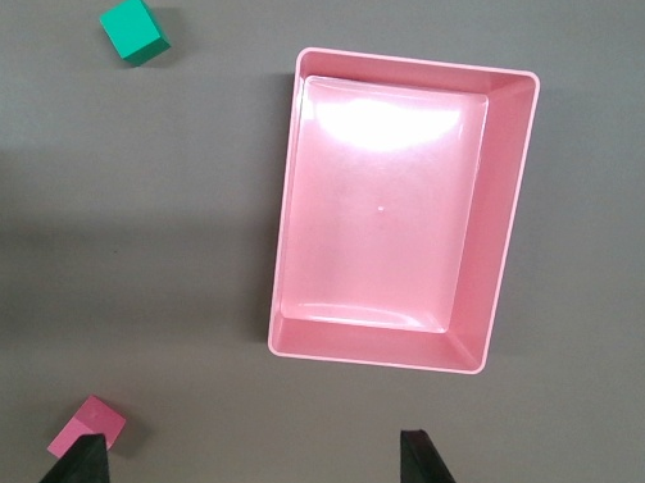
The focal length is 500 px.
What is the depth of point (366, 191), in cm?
61.3
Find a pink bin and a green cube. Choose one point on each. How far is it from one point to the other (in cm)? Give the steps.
Pink bin: pixel (408, 147), depth ≈ 60.0 cm
Green cube: pixel (135, 32), depth ≈ 53.3 cm
Gap across the image ≈ 33.0 cm
Depth gap = 60.0 − 53.3 = 6.7 cm
Distance = √(gap across the image² + depth gap²) = √(33.0² + 6.7²) = 33.7 cm
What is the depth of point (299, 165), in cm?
60.7
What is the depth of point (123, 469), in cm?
70.6
